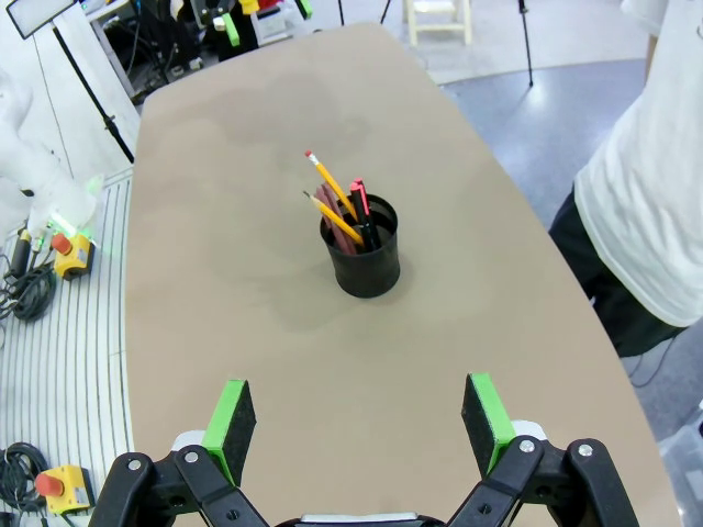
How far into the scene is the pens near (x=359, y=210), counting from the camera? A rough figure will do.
Roughly 43 cm.
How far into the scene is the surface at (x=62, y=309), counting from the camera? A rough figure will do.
Roughly 71 cm.
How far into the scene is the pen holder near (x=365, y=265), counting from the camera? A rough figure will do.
Roughly 42 cm.
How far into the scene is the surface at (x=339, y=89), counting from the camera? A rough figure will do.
Roughly 71 cm.
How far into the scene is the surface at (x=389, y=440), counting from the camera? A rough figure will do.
Roughly 40 cm.
